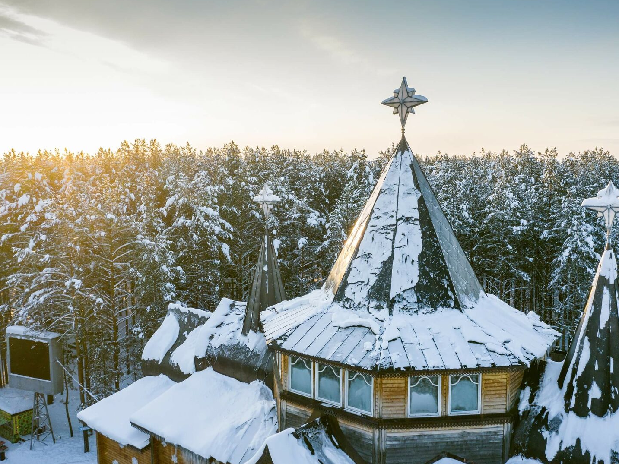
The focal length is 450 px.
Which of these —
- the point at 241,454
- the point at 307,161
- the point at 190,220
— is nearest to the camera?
the point at 241,454

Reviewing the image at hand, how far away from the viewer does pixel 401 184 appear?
35.9 ft

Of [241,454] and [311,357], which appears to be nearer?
[311,357]

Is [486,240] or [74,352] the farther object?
[74,352]

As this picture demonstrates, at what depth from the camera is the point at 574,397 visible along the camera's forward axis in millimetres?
8788

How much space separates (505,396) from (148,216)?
23.6 m

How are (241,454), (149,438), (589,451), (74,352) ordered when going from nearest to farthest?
1. (589,451)
2. (241,454)
3. (149,438)
4. (74,352)

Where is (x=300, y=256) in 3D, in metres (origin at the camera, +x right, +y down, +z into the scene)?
(-0.62, 1.75, 31.90)

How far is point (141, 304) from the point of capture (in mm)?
23948

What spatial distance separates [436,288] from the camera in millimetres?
9811

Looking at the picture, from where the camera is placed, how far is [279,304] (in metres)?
12.2

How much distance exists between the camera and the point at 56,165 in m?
41.7

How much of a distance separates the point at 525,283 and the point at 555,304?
215 cm

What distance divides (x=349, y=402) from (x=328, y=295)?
2.67 meters

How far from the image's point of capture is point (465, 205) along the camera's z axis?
30832mm

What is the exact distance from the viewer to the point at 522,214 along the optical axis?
1126 inches

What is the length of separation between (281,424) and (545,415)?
18.4 ft

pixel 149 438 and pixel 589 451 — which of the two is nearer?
pixel 589 451

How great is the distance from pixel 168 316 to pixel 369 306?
32.1 ft

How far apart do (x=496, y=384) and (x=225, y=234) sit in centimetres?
2114

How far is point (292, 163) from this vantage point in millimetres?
46157

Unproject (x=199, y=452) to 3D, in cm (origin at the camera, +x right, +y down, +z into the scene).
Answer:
(-278, 555, 1135)

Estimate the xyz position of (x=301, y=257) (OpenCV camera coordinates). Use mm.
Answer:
(-551, 1762, 31651)
